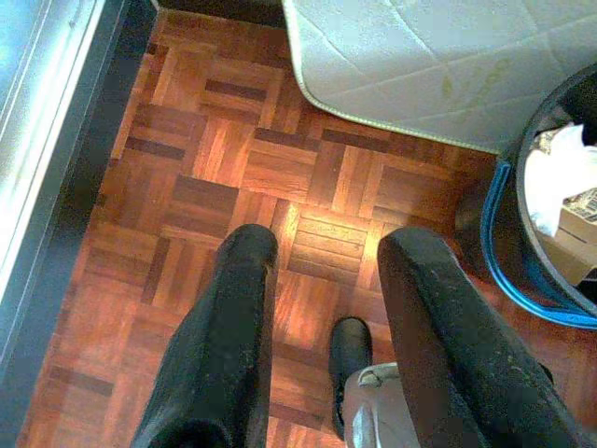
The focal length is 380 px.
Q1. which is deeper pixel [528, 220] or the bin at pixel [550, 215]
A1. I'd go with the bin at pixel [550, 215].

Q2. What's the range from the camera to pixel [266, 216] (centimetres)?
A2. 69.1 cm, roughly.

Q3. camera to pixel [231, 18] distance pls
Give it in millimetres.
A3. I'd say 742 mm.

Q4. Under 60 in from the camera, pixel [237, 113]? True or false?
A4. true

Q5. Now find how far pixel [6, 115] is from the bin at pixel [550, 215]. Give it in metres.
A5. I get 0.790 m.

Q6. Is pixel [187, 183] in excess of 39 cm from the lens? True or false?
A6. true

